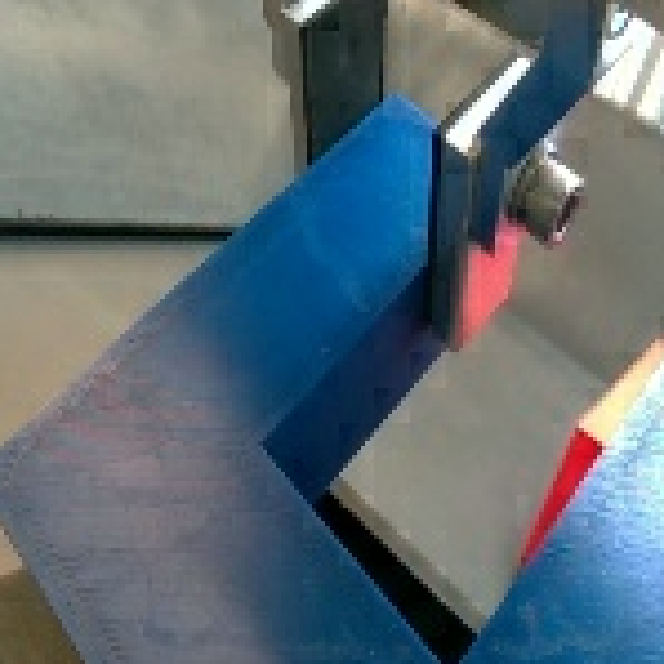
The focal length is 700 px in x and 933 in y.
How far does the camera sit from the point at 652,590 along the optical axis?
0.141 metres

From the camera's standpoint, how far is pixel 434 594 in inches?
5.66

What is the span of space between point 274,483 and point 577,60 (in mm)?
96

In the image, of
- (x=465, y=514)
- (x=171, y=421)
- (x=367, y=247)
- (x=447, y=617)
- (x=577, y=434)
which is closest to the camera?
(x=447, y=617)

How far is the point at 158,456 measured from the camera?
0.530 feet

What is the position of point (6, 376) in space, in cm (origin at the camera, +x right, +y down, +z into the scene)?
(-10.5, 1.1, 22.9)

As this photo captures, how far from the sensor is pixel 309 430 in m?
0.176

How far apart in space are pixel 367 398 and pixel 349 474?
8.6cm

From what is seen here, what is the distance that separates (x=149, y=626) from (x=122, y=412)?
42 mm

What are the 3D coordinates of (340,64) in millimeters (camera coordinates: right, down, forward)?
(3, -56, 199)

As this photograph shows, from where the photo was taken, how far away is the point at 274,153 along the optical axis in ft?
1.537

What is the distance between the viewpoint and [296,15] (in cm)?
18.3

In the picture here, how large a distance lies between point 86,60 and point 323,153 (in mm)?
196

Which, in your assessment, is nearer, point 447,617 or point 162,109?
point 447,617

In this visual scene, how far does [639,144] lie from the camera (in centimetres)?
52.4

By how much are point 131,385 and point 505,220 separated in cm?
9.7

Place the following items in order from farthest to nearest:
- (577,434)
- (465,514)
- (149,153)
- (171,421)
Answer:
(149,153) → (465,514) → (577,434) → (171,421)

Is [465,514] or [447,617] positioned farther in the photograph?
[465,514]

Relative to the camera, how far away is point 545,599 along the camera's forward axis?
0.142m

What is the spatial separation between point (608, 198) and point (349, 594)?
1.503 ft

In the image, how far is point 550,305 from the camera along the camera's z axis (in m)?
0.551

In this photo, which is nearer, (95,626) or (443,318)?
(95,626)

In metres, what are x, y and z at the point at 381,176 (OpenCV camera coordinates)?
(0.014, -0.034, 0.203)
